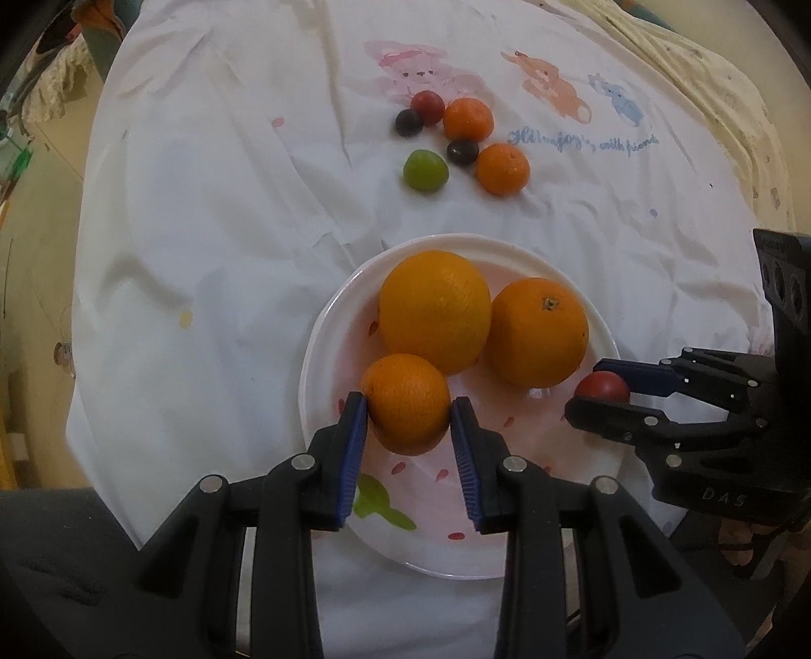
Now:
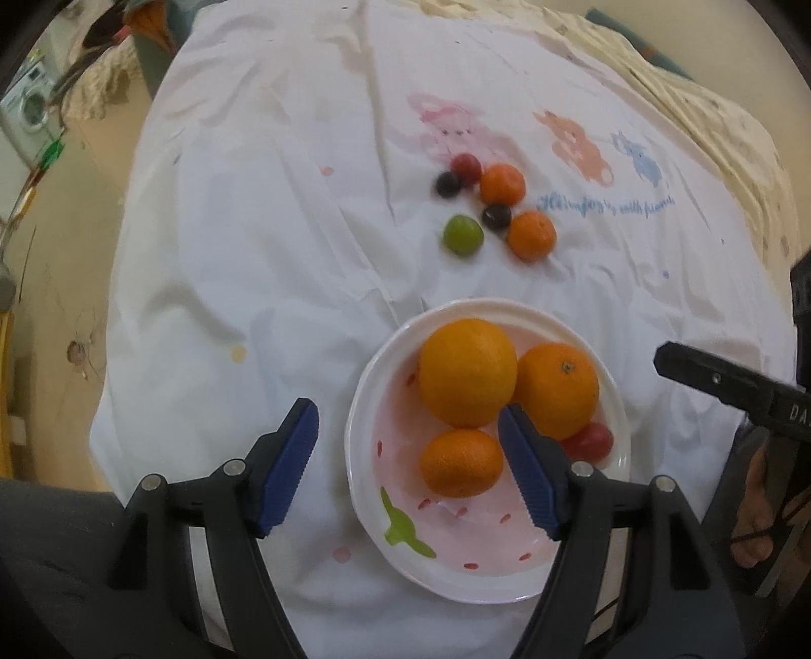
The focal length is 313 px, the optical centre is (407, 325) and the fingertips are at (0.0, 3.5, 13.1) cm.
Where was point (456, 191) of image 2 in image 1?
[418, 129]
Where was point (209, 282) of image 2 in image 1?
[158, 250]
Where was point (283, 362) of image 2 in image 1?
[235, 324]
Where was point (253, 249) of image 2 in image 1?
[202, 210]
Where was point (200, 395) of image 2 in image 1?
[156, 369]
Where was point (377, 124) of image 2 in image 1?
[332, 74]
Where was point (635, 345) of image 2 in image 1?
[625, 285]
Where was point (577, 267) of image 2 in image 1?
[554, 202]
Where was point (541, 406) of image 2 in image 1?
[521, 346]
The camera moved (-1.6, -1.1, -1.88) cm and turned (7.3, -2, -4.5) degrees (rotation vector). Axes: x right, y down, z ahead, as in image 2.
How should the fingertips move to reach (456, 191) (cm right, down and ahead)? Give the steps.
Same point in image 1: (418, 129)
Lens distortion: too large to triangulate
Estimated depth ≈ 25.8 cm
Right of the camera ≈ 4.3 cm
Down from the camera ≈ -11.9 cm
From the fingertips = (right, down, depth) - fingertips = (4.3, -11.9, 25.8) - (0.0, 3.5, 13.1) = (4.3, -15.4, 12.7) cm
Is that point where the fingertips would close? no
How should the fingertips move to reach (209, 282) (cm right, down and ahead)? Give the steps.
Same point in image 1: (158, 250)
Lens distortion: too large to triangulate
Estimated depth ≈ 16.0 cm
Right of the camera ≈ -12.0 cm
Down from the camera ≈ -2.6 cm
From the fingertips = (right, down, depth) - fingertips = (-12.0, -2.6, 16.0) - (0.0, 3.5, 13.1) = (-12.0, -6.1, 2.9) cm
Is that point where the fingertips would close? no
